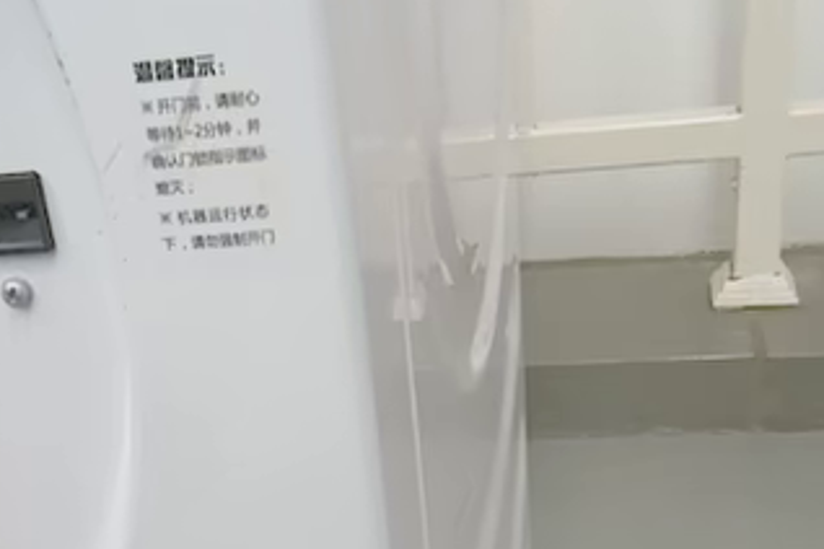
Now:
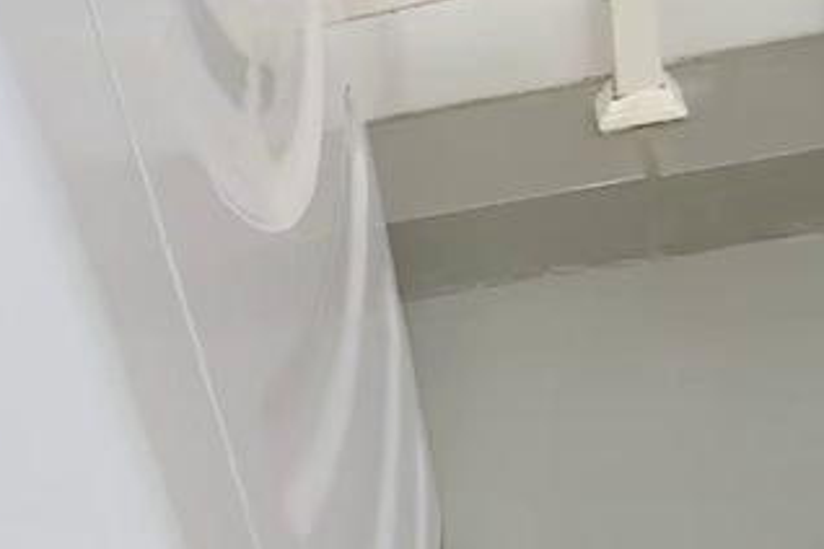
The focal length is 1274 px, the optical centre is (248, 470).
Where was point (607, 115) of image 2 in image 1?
[722, 293]
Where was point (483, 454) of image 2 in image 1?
out of view
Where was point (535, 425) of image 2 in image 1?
out of view
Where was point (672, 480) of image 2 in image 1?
out of view
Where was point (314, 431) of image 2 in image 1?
out of view
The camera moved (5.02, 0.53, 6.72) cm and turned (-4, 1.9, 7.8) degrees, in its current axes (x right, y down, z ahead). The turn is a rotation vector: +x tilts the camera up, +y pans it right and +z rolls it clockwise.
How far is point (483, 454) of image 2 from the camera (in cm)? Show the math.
Same point in image 1: out of view, so can't triangulate
Estimated depth ~ 81.9 cm
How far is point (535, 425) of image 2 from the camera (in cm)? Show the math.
Same point in image 1: out of view, so can't triangulate
Estimated depth ~ 83.4 cm
